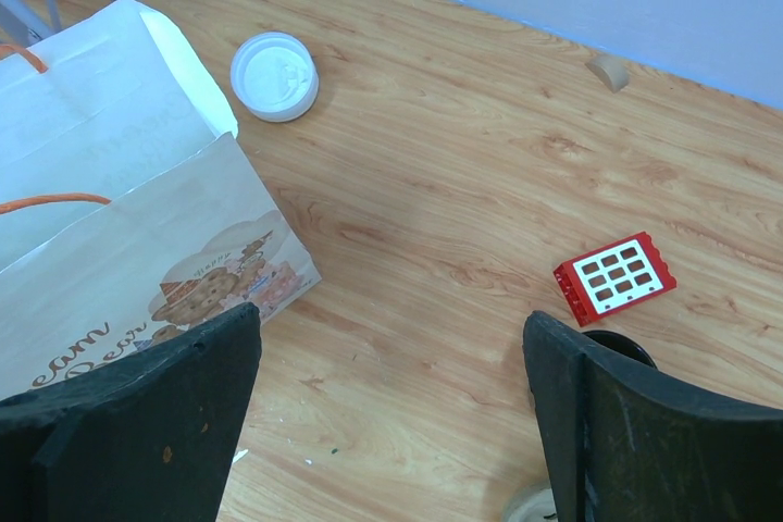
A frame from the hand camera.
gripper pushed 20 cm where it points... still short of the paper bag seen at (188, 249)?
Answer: nope
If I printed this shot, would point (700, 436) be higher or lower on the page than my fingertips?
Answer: lower
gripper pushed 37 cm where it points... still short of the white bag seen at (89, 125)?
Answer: nope
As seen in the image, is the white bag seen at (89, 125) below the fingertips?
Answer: nope
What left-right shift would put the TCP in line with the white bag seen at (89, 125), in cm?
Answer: left 19.9 cm
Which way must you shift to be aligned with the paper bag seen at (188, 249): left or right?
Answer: left
